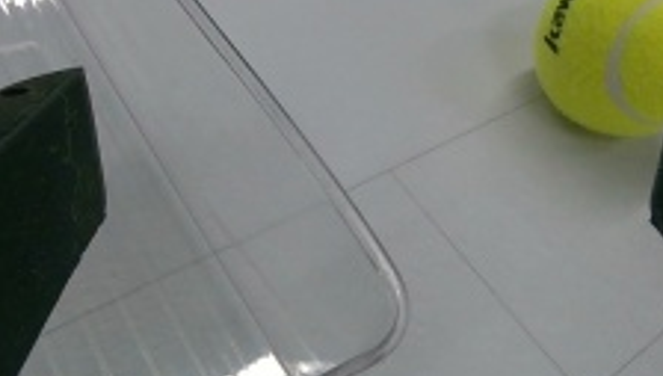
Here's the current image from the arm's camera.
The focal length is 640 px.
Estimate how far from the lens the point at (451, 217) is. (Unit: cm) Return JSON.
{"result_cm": 20.3}

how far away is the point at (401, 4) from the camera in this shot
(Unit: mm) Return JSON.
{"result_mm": 267}

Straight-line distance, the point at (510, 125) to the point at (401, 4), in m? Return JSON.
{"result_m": 0.074}

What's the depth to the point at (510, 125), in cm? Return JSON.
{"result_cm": 23.4}

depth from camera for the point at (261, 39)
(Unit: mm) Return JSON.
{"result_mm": 239}

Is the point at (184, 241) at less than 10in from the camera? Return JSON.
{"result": true}

